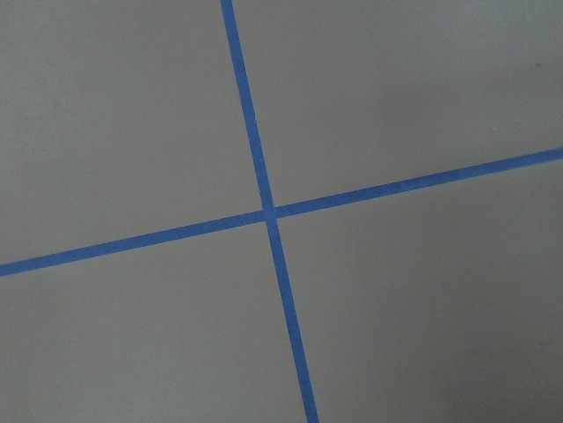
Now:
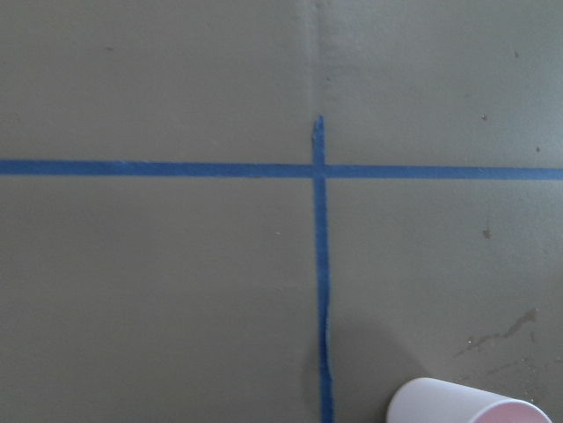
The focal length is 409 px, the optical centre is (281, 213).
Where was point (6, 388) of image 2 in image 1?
[528, 309]
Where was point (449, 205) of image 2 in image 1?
out of view
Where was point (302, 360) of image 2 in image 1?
out of view
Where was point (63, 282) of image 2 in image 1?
[545, 235]
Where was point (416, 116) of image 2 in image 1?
out of view
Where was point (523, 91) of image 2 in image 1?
out of view
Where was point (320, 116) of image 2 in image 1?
out of view
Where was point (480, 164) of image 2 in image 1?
out of view
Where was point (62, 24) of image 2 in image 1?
[498, 54]
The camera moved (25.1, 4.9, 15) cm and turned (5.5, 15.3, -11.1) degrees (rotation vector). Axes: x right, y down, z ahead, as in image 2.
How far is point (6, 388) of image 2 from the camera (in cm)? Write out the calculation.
In image 1: (528, 309)
Lens distortion: small
Without the rotation = (528, 309) rotated by (-5.5, -15.3, 11.1) degrees = (379, 371)
Parallax in x = 379 - 6 = 373 px
Pixels from centre = 379 - 281 = 98 px
Depth = (focal length × move right - pixels from centre × move ahead) / parallax = (409 × 25.1 - 98 × 15) / 373 = (10265.9 - 1470) / 373 = 8795.9 / 373 = 23.6 cm
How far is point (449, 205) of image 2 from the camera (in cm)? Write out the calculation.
In image 1: out of view, so can't triangulate
Depth by eye ≈ 32.7 cm
